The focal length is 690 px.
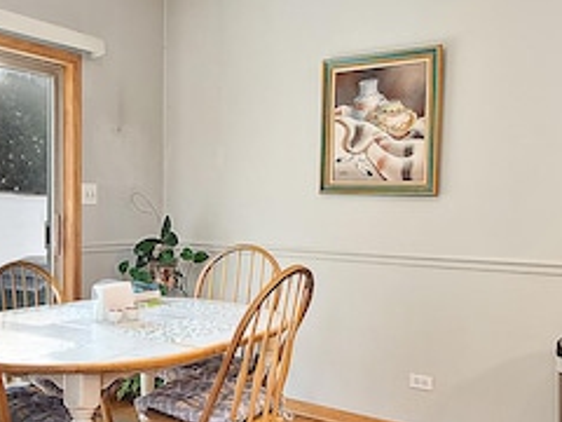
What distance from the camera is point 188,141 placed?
4.36 metres

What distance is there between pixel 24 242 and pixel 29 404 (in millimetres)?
1562

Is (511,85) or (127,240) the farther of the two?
(127,240)

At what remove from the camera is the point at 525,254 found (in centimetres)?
332

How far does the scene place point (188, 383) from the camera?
8.29 ft

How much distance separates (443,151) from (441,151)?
1cm

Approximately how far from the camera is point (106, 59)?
401 centimetres

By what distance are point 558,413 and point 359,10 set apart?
2.17m

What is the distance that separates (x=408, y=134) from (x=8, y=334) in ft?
7.26

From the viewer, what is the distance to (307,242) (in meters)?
3.91

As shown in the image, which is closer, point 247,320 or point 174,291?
point 247,320

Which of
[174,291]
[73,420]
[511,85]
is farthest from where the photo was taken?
[174,291]

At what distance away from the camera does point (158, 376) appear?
2999mm

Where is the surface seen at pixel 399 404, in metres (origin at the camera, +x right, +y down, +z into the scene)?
(0.57, 0.98, 3.60)

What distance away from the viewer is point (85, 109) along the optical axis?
3.87m

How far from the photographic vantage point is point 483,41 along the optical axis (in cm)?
341

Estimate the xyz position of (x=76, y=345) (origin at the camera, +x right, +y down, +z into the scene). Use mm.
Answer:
(-651, 423, 2082)

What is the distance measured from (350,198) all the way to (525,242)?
2.94ft

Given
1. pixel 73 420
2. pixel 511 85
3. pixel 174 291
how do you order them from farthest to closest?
1. pixel 174 291
2. pixel 511 85
3. pixel 73 420

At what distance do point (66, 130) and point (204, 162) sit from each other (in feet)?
2.99

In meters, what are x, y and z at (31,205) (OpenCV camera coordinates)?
(-1.40, -0.03, 3.66)

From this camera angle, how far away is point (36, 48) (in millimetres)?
3545

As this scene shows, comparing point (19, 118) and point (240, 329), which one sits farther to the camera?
point (19, 118)
